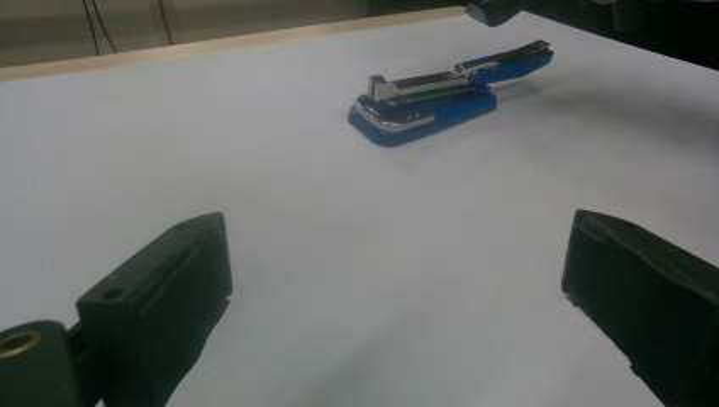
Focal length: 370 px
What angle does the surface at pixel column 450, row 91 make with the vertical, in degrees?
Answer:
23
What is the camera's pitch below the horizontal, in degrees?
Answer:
43
